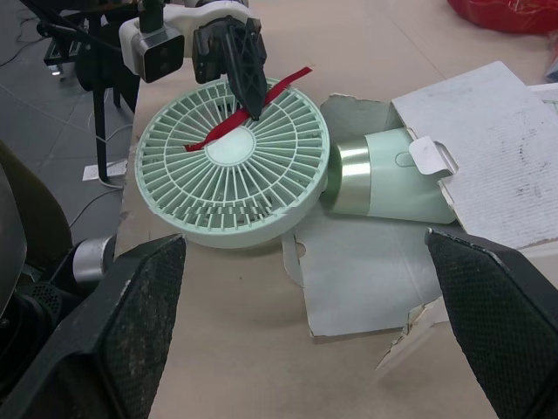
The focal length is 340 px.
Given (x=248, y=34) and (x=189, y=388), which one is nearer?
(x=189, y=388)

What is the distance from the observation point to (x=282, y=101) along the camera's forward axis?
0.892 feet

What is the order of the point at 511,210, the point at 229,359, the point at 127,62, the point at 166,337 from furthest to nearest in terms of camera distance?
1. the point at 127,62
2. the point at 229,359
3. the point at 511,210
4. the point at 166,337

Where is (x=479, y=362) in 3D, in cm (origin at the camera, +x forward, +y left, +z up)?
(7.5, -4.4, -3.4)

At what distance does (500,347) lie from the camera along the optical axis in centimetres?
6.8

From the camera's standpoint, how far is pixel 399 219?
29.1cm

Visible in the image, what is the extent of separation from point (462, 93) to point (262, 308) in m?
0.21

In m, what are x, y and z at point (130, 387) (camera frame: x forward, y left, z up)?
(0.062, 0.028, -0.033)

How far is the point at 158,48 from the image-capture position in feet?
0.87

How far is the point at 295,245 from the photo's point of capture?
0.28 meters

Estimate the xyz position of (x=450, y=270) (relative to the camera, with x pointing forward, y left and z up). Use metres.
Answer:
(0.089, -0.044, -0.016)

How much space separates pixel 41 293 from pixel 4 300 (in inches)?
3.46

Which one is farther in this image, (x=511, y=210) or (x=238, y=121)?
(x=238, y=121)

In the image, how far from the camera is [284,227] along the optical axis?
24.3 cm

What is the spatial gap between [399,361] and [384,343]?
0.046ft

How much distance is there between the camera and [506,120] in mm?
221

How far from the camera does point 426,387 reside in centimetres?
20.9

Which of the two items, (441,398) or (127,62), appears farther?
(127,62)

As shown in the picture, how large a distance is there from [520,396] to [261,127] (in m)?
0.23

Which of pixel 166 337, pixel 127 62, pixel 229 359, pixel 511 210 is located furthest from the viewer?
pixel 127 62

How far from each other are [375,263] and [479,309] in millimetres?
194

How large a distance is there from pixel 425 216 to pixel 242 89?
17.3 centimetres

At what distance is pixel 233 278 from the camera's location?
266 millimetres
